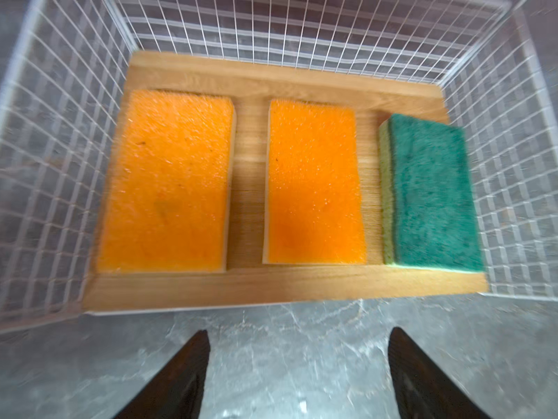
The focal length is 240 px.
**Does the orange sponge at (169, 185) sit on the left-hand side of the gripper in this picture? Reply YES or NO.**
YES.

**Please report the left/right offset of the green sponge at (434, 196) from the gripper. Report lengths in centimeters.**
For the green sponge at (434, 196): 10.7 centimeters right.

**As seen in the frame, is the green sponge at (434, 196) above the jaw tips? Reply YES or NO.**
YES.

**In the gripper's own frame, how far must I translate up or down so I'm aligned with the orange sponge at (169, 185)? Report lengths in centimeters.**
You'd move 3.2 centimeters up.

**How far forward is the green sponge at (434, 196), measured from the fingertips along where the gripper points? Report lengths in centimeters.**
It's 10.5 centimeters.

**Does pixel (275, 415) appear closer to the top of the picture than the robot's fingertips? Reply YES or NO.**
NO.

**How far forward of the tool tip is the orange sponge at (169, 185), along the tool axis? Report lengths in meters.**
Roughly 0.081 meters ahead of the tips.

